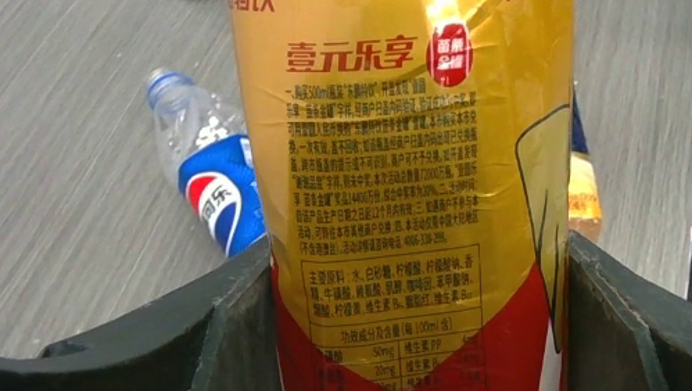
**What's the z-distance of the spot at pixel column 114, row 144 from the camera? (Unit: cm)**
I'd estimate 44.8 centimetres.

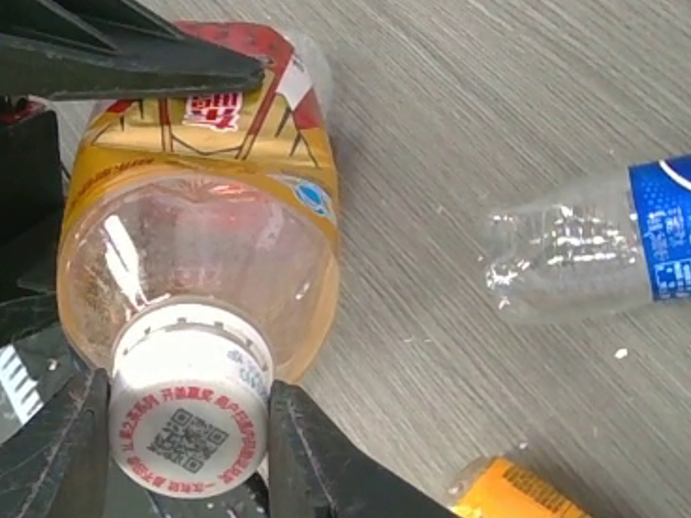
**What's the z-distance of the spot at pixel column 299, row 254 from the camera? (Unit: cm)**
I'd estimate 17.5 centimetres.

